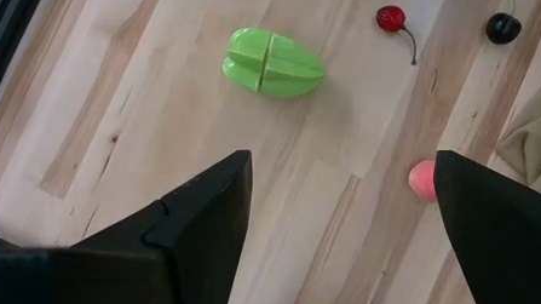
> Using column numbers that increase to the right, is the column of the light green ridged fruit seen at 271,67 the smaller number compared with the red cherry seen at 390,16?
yes
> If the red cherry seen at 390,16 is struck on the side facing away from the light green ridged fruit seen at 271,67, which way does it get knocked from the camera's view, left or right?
left
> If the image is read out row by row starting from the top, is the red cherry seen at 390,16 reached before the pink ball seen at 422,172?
yes
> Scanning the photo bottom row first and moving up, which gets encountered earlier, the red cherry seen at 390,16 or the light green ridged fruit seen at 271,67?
the light green ridged fruit
